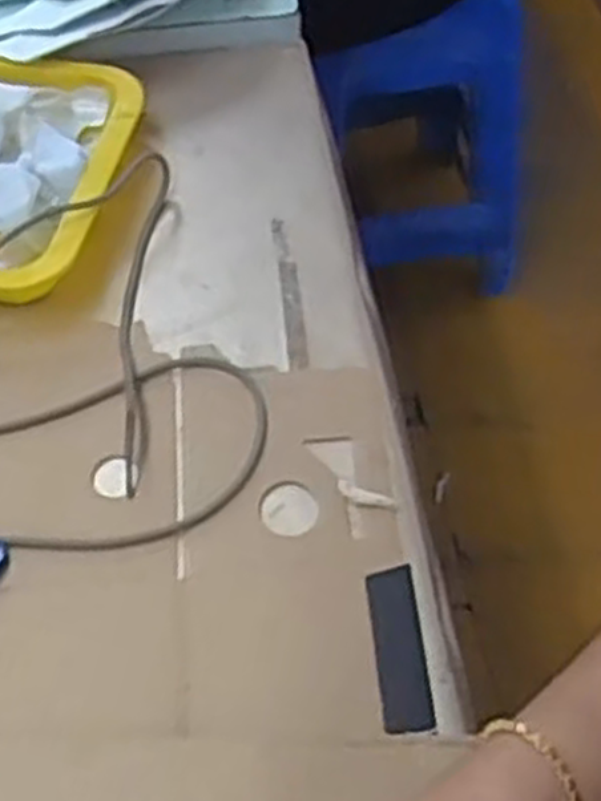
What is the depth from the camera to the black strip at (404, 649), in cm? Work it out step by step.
Opposite edges: (388, 568), (411, 734)
Physical size across the line of sight ≈ 7.8 cm
Size in pixels = √((411 − 388)² + (734 − 568)²) = 168 px
Focal length ≈ 1060 px
Distance from the camera = focal length × physical size ÷ size in pixels = 1060 × 7.8 ÷ 168 = 49.2 cm
